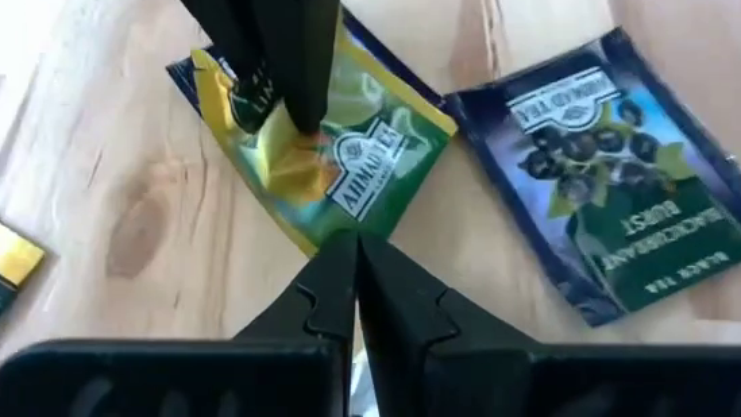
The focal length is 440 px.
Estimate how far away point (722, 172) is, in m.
0.120
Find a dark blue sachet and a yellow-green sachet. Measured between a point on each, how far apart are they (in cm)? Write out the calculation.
Dark blue sachet: pixel (602, 188), depth ≈ 12.1 cm
Yellow-green sachet: pixel (369, 146), depth ≈ 11.4 cm
Gap in the image plane ≈ 6.7 cm
Depth gap = 12.1 − 11.4 = 0.7 cm
Straight-line distance = √(gap in the image plane² + depth gap²) = √(6.7² + 0.7²) = 6.7 cm
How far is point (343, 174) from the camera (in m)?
0.111
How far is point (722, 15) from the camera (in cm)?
14.6
